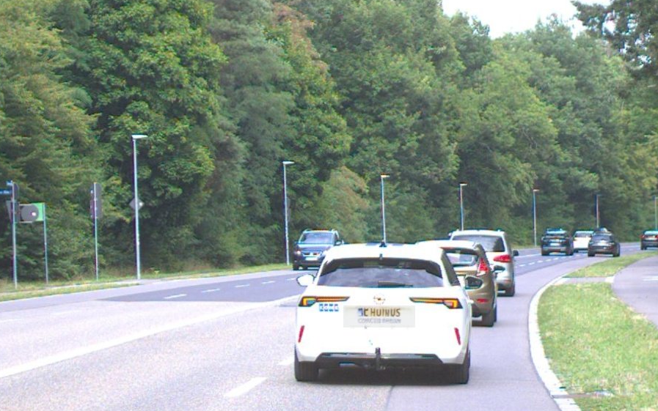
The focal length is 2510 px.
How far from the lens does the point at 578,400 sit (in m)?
23.6

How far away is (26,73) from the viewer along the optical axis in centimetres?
7960

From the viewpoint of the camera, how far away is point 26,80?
257 feet

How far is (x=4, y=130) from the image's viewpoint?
248 feet

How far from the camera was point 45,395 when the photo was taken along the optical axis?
23224 millimetres

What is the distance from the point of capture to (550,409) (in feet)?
72.5
